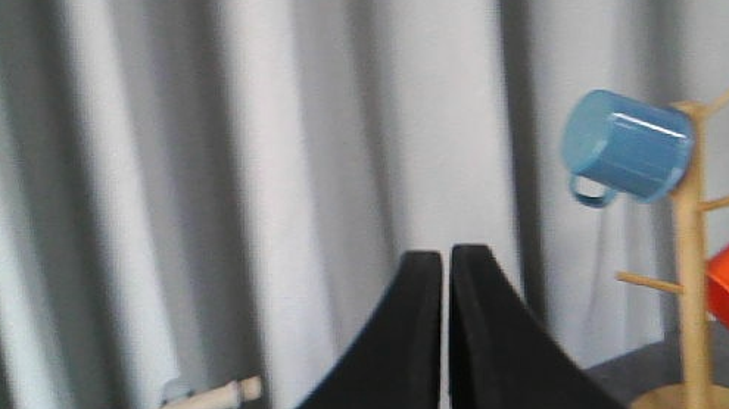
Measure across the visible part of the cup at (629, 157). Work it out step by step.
True size ≈ 9.6 cm
Edge pixels: (563, 139), (684, 172)
Size in the image = √((684 − 563)² + (172 − 139)²) = 125 px
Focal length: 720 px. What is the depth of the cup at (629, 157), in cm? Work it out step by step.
Depth = focal length × true size / size in the image = 720 × 9.6 / 125 = 55.3 cm
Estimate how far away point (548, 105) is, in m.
0.687
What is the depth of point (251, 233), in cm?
60.2
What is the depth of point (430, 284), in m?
0.099
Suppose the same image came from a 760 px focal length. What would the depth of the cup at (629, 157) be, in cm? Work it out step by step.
Depth = focal length × true size / size in the image = 760 × 9.6 / 125 = 58.4 cm
